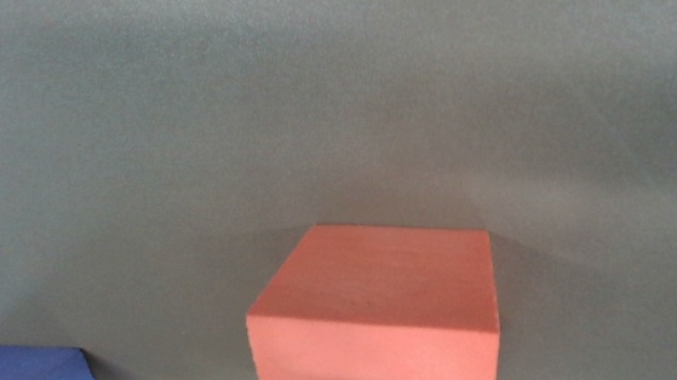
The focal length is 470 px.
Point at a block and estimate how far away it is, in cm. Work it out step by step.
Location: (376, 333)
Edges: (253, 358), (496, 367)
Size in pixels = √((496 - 253)² + (367 - 358)²) = 243 px
Real size ≈ 6.0 cm
Distance = focal length × real size / size in pixels = 470 × 6.0 / 243 = 11.6 cm
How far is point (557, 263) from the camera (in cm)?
16.1
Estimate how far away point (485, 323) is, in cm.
11.0
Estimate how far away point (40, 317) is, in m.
0.21
